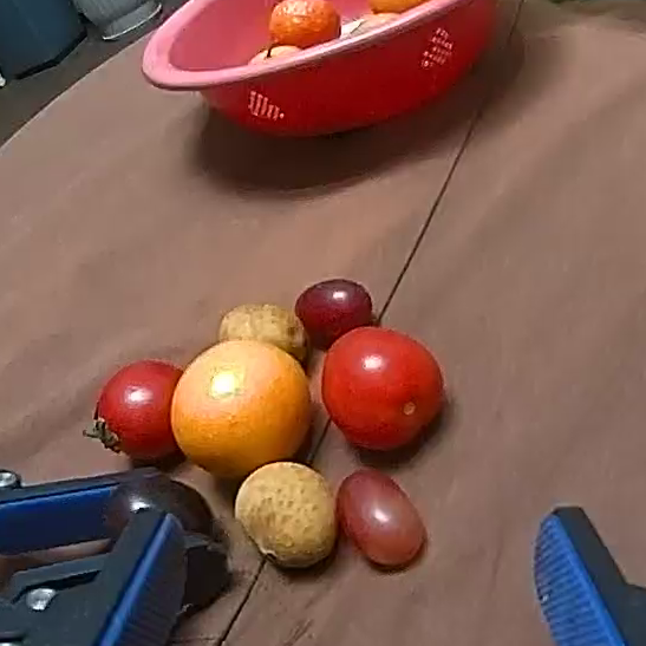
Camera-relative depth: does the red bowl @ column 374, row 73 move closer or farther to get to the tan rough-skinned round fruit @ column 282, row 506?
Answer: Closer
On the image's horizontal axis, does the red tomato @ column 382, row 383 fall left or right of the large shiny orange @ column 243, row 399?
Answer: Right
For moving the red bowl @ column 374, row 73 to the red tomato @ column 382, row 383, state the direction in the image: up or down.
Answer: Down
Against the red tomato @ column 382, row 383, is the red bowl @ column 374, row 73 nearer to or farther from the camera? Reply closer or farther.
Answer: Farther
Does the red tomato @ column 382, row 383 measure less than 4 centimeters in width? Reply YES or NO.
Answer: YES
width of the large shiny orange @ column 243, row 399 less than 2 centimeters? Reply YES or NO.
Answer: NO
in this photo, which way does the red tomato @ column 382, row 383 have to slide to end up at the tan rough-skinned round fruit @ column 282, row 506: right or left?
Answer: Left
